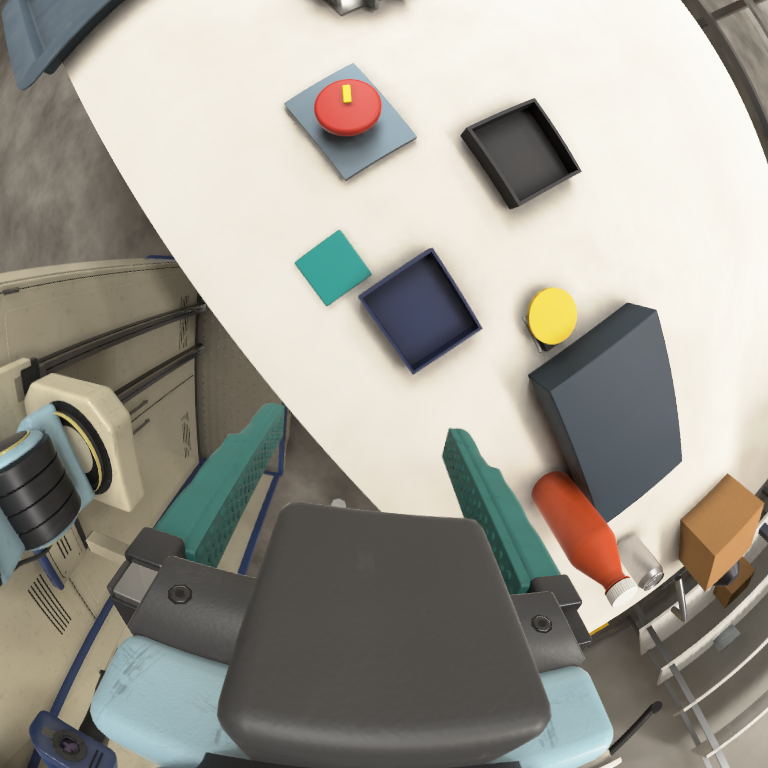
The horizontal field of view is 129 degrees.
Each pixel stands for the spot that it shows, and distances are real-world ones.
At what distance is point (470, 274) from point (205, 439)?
1.172 m

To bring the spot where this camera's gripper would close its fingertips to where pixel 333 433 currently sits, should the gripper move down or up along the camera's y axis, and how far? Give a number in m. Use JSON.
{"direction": "down", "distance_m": 0.036}

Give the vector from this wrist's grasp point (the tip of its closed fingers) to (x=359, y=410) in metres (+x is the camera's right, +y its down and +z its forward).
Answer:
(-0.020, 0.007, 0.234)

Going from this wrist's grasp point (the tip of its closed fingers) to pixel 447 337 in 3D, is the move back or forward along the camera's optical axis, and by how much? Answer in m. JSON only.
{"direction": "forward", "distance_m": 0.204}

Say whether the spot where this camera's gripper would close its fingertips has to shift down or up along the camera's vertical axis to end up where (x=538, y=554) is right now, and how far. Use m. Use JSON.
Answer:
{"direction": "down", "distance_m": 0.025}

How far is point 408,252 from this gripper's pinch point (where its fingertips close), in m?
0.241

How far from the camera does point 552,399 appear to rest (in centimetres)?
34.3

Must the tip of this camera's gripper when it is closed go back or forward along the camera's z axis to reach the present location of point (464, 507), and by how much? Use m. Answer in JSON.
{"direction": "back", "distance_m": 0.041}

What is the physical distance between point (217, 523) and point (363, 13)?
1.641 feet

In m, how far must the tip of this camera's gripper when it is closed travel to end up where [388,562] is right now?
0.129

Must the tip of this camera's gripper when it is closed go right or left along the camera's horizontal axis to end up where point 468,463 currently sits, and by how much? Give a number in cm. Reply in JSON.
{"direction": "right", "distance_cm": 4.4}

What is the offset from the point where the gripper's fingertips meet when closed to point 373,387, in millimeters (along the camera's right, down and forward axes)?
(-3, -20, 225)

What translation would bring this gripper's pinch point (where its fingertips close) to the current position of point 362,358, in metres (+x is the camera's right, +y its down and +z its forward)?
(-0.015, -0.052, 0.212)

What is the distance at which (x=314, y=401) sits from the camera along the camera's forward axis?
394 mm

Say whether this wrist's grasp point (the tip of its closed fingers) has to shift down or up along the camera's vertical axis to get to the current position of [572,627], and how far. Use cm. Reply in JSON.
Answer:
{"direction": "down", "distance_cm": 3.4}

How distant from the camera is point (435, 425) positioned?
412 millimetres

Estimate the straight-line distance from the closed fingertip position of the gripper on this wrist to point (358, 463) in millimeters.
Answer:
271

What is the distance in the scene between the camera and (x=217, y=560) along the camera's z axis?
0.081m

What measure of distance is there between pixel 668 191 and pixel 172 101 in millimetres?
667

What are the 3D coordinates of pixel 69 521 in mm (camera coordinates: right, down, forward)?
(-351, 153, 244)
